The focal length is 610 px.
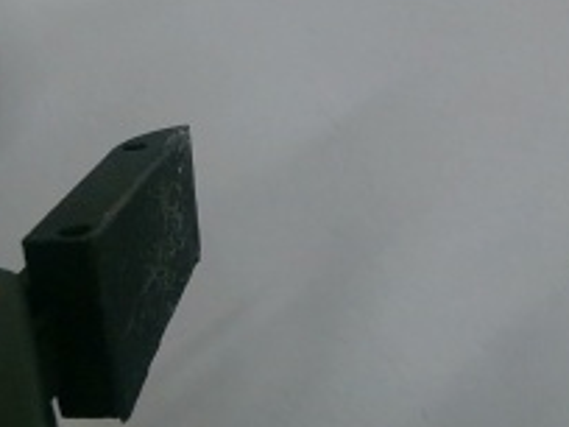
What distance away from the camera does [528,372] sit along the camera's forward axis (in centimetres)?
16.2

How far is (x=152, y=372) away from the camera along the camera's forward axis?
152 millimetres

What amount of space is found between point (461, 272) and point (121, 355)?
4.50 inches

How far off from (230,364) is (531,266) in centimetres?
9.1

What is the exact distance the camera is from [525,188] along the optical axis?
18.3cm

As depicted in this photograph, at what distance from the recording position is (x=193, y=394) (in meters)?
0.15

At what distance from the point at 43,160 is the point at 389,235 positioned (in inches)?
3.80

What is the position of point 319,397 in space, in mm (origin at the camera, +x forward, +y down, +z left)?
(154, 46, -9)

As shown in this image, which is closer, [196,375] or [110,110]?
[196,375]

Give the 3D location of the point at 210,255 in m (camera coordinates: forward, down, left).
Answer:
(0.165, 0.011, 0.019)

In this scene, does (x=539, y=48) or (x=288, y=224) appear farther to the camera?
(x=539, y=48)

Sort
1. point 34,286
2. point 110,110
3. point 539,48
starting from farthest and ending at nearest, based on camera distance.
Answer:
1. point 539,48
2. point 110,110
3. point 34,286

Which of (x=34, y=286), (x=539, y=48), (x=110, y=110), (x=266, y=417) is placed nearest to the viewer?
(x=34, y=286)

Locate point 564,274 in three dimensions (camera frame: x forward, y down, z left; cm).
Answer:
(17.4, 1.9, -8.4)

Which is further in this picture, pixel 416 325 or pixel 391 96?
pixel 391 96

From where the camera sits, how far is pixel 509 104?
19.3cm

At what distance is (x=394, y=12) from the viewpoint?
0.658 feet

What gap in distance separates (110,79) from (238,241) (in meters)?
0.06

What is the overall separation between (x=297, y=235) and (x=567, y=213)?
86mm

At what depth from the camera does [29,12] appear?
0.18 metres

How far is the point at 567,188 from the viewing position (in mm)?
185

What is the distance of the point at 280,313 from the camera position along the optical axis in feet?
0.53
